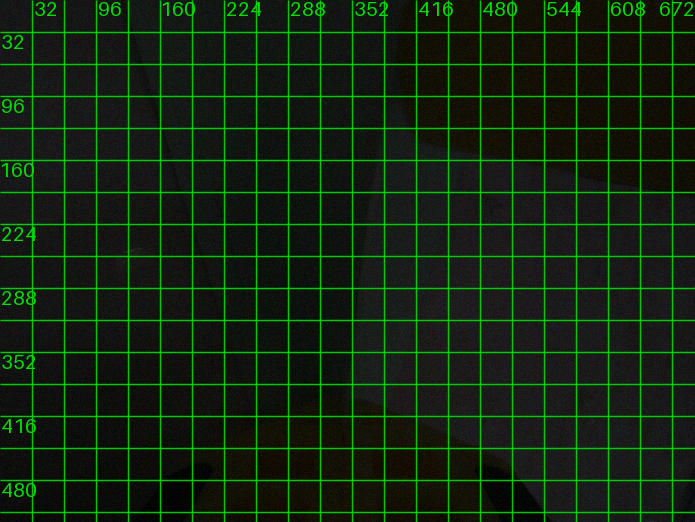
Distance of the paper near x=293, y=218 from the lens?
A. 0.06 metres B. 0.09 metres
B.
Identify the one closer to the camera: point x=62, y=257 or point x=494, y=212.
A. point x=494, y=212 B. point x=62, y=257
B.
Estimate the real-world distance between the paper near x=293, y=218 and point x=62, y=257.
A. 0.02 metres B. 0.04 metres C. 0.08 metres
B.
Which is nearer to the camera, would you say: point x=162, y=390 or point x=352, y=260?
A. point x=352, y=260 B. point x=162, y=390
B.
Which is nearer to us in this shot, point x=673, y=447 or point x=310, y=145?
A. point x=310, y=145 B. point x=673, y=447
A.
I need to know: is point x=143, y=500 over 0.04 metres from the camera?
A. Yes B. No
A.
